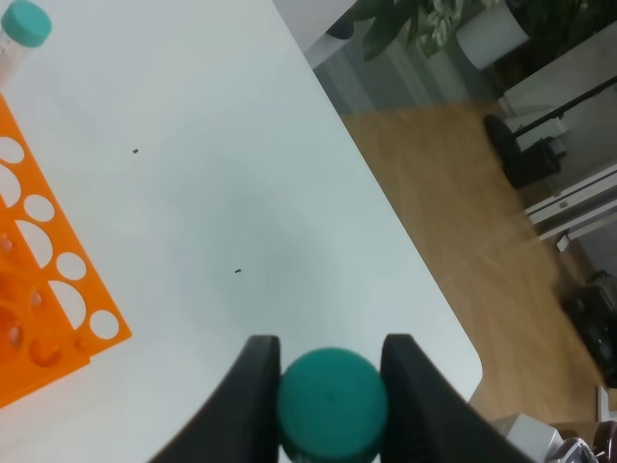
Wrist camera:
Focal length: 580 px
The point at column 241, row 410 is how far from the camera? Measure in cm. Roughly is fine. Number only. 9
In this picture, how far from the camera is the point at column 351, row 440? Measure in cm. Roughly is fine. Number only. 10
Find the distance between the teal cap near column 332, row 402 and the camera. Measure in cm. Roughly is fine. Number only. 10
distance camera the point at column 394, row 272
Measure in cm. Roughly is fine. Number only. 68
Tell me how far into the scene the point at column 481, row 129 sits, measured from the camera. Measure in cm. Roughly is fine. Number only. 391
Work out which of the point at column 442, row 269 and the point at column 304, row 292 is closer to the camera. point at column 304, row 292
